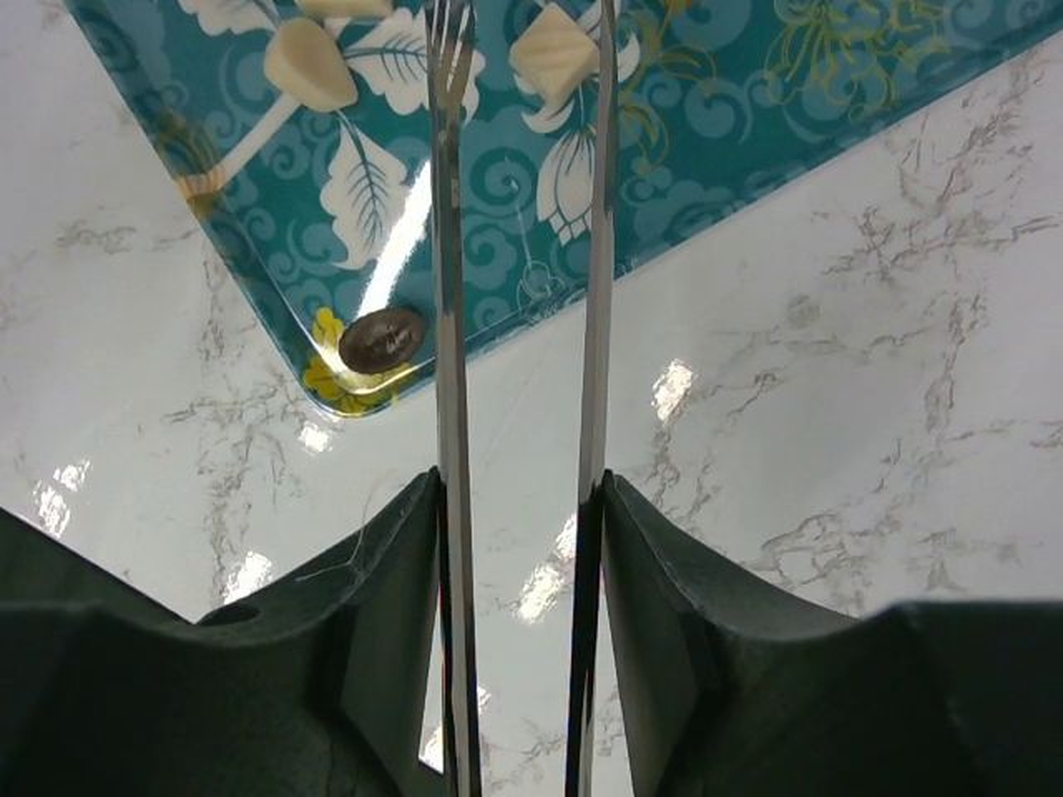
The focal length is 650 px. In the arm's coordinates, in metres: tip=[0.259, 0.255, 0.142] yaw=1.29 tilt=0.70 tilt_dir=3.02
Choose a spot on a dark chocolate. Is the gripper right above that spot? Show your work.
Dark chocolate: at (384, 341)
Where the gripper would land: (561, 395)
Error right in the image ~ -0.069 m
Error up in the image ~ 0.025 m
Image right, in the arm's axes = (cos(yaw), sin(yaw)) = (cos(1.29), sin(1.29)) = (0.277, 0.961)
Image up, in the arm's axes = (-sin(yaw), cos(yaw)) = (-0.961, 0.277)
Move = error right * image right + error up * image up = -0.069 * (0.277, 0.961) + 0.025 * (-0.961, 0.277) = (-0.043, -0.059) m
Goal = tip + move = (0.259, 0.255) + (-0.043, -0.059) = (0.216, 0.196) m
Length of the move = sqrt((-0.043)**2 + (-0.059)**2) = 0.073 m
Lined up (within 0.02 m)? 0.073 >= 0.02, so no
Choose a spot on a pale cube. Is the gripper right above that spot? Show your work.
Pale cube: at (552, 55)
Where the gripper would land: (561, 395)
Error right in the image ~ -0.002 m
Error up in the image ~ 0.129 m
Image right, in the arm's axes = (cos(yaw), sin(yaw)) = (cos(1.29), sin(1.29)) = (0.277, 0.961)
Image up, in the arm's axes = (-sin(yaw), cos(yaw)) = (-0.961, 0.277)
Move = error right * image right + error up * image up = -0.002 * (0.277, 0.961) + 0.129 * (-0.961, 0.277) = (-0.125, 0.034) m
Goal = tip + move = (0.259, 0.255) + (-0.125, 0.034) = (0.134, 0.289) m
Length of the move = sqrt((-0.125)**2 + 0.034**2) = 0.130 m
Lined up (within 0.02 m)? 0.130 >= 0.02, so no
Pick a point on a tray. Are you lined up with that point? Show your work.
Tray: at (500, 185)
Where the gripper would land: (561, 395)
Error right in the image ~ -0.024 m
Error up in the image ~ 0.086 m
Image right, in the arm's axes = (cos(yaw), sin(yaw)) = (cos(1.29), sin(1.29)) = (0.277, 0.961)
Image up, in the arm's axes = (-sin(yaw), cos(yaw)) = (-0.961, 0.277)
Move = error right * image right + error up * image up = -0.024 * (0.277, 0.961) + 0.086 * (-0.961, 0.277) = (-0.089, 0.001) m
Goal = tip + move = (0.259, 0.255) + (-0.089, 0.001) = (0.170, 0.256) m
Length of the move = sqrt((-0.089)**2 + 0.001**2) = 0.089 m
Lined up (within 0.02 m)? 0.089 >= 0.02, so no
